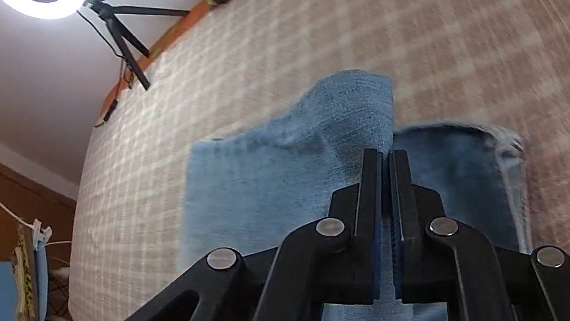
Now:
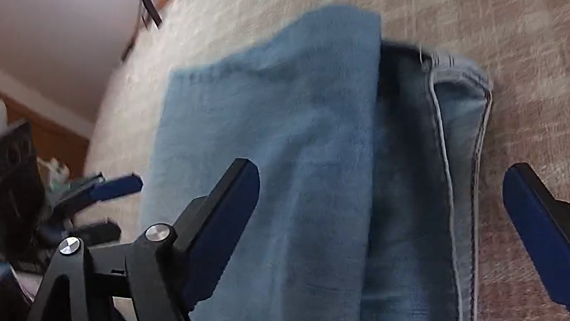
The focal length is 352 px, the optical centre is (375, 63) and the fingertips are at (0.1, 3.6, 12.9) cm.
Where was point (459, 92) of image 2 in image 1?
[507, 156]
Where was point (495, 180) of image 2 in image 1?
[535, 219]
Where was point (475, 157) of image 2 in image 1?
[523, 204]
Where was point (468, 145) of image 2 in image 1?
[516, 196]
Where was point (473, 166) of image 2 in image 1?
[523, 212]
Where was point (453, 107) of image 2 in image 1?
[504, 168]
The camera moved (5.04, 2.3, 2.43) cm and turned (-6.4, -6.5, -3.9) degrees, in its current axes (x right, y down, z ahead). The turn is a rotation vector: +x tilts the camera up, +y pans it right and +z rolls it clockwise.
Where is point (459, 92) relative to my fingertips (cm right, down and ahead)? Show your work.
Match in image 1: (507, 156)
Lens distortion: too large to triangulate
Estimated depth ~ 15.6 cm
Right of the camera = (x - centre x) * depth / focal length = (459 - 375) * 15.6 / 352 = 3.7 cm
Down from the camera = (y - centre y) * depth / focal length = (92 - 63) * 15.6 / 352 = 1.3 cm
Offset = (right, down, depth) - fingertips = (3.7, 1.3, 15.6) - (0.1, 3.6, 12.9) = (3.6, -2.3, 2.7) cm
Between the fingers? no
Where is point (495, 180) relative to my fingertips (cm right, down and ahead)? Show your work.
Match in image 1: (535, 219)
Lens distortion: too large to triangulate
Estimated depth ~ 14.2 cm
Right of the camera ~ 5.3 cm
Down from the camera ~ 5.2 cm
Offset = (right, down, depth) - fingertips = (5.3, 5.2, 14.2) - (0.1, 3.6, 12.9) = (5.2, 1.6, 1.3) cm
Between the fingers? no
